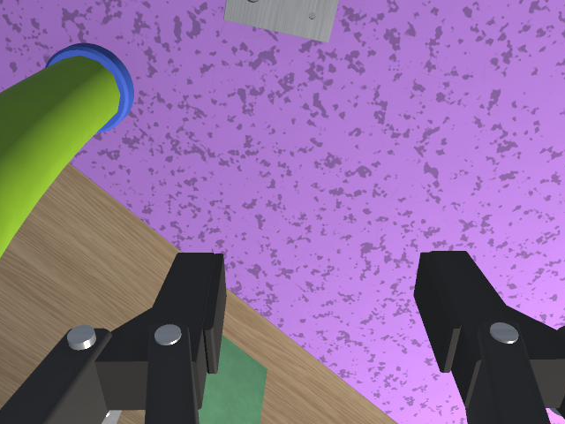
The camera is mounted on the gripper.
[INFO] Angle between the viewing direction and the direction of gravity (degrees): 29
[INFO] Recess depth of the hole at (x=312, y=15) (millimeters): 4
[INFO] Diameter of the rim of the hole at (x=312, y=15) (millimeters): 6
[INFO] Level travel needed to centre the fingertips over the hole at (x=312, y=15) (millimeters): 13
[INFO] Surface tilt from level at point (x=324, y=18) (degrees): 0
